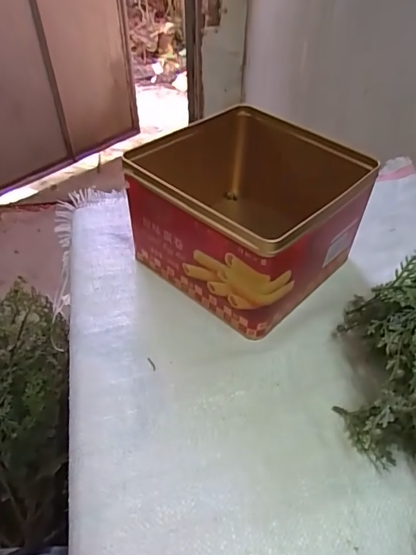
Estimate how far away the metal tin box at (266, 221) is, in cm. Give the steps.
Opposite edges: (122, 158), (348, 255)
Actual size ~ 26.1 cm
Apparent size = sqrt((348 - 122)**2 + (255 - 158)**2) = 246 px
Focal length ~ 410 px
Distance = focal length * actual size / apparent size = 410 * 26.1 / 246 = 43.5 cm
